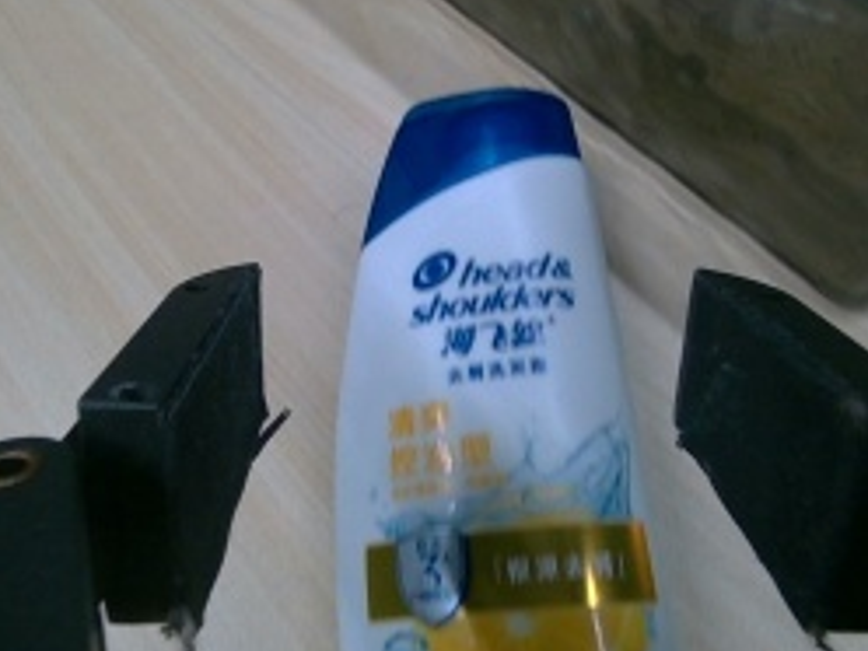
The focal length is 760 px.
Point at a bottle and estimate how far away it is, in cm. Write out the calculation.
Pixel: (488, 246)
Edge pixels: (341, 385), (624, 385)
Size in the image = 624 − 341 = 283 px
True size ≈ 5.6 cm
Distance from the camera = focal length × true size / size in the image = 760 × 5.6 / 283 = 15.0 cm
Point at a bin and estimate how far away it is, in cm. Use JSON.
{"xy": [743, 36], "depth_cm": 15.1}
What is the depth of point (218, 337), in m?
0.081
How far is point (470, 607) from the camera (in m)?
0.126
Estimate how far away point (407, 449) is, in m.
0.141
